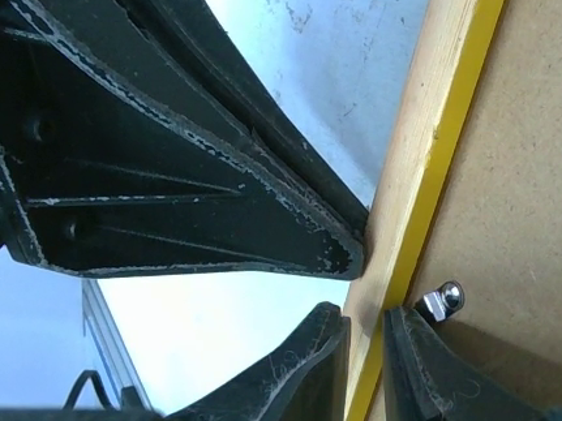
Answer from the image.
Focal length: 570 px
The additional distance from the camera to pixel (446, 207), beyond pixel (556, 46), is 3 centimeters.
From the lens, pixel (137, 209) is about 15 centimeters away.
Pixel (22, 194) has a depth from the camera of 13 centimeters.
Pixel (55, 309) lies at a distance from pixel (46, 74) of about 59 centimeters.
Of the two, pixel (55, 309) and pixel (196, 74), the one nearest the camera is pixel (196, 74).
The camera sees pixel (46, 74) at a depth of 13 centimeters.
